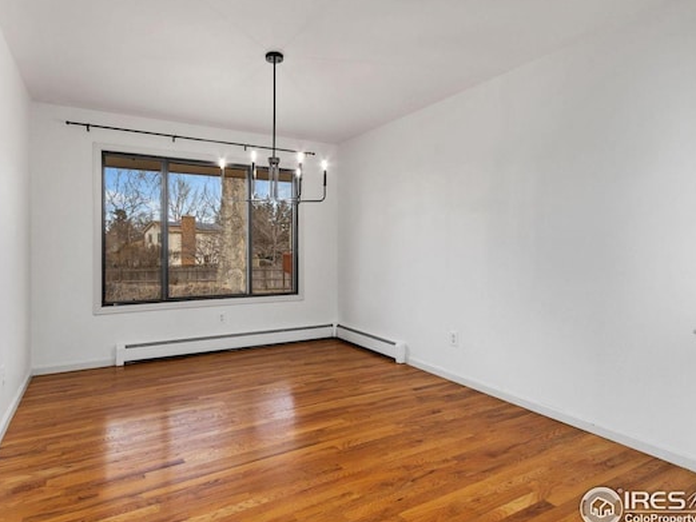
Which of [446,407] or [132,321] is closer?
[446,407]

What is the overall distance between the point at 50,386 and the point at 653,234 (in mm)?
4540

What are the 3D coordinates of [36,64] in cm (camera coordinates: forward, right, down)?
(303, -232, -146)

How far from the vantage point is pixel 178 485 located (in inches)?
80.3

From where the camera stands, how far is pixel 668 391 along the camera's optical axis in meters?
2.52

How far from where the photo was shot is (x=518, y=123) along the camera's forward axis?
3310mm

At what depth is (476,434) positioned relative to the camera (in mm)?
2774

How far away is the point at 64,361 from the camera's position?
153 inches

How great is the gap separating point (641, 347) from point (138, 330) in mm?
4275

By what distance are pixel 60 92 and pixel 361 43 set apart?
2.69 meters

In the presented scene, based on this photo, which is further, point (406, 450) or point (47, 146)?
point (47, 146)

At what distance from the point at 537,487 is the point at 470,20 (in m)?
2.61

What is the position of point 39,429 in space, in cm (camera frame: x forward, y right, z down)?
(261, -202, 110)

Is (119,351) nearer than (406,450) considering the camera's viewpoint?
No

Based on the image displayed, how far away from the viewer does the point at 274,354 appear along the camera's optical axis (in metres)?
4.67

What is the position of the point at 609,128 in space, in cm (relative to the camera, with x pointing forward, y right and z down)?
(277, 160, -81)

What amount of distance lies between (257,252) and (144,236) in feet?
4.28

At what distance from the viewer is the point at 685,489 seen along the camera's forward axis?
2.24 m

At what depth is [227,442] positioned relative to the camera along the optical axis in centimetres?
252

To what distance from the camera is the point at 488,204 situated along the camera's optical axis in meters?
3.55

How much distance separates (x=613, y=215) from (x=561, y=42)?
120 cm
